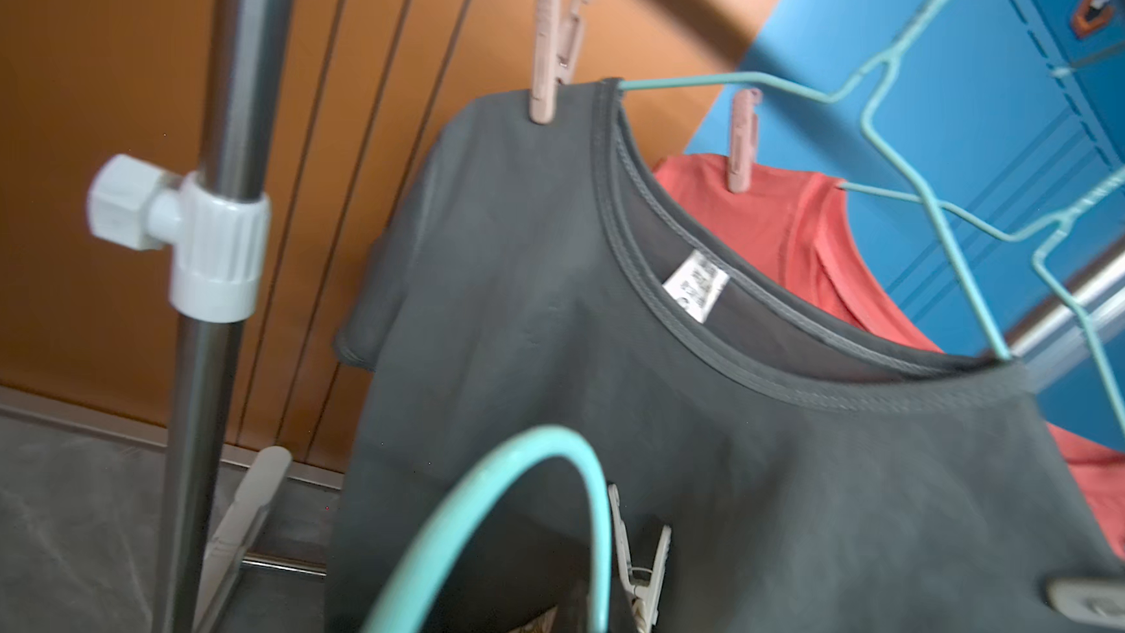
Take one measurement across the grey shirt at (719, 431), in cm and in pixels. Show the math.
Physical size ≈ 41.9 cm
Endpoints: (339, 335), (1098, 528)
Apparent size = sqrt((1098 - 339)^2 + (528 - 335)^2) = 783 px
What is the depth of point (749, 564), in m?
0.202
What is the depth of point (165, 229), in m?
0.157
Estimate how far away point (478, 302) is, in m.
0.276
